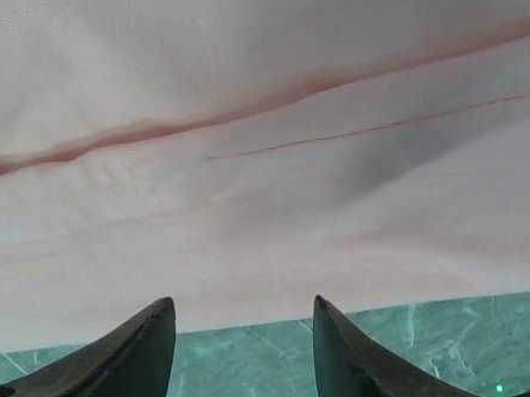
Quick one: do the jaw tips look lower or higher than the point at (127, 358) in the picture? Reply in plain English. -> The jaw tips are higher in the picture.
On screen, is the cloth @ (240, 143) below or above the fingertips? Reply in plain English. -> In the photo, the cloth @ (240, 143) is above the fingertips.
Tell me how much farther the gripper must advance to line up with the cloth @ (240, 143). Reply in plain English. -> The forward distance from the fingertips along the gripper's pointing direction to the cloth @ (240, 143) is 1.8 in.
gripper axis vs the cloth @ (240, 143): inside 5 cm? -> Yes.
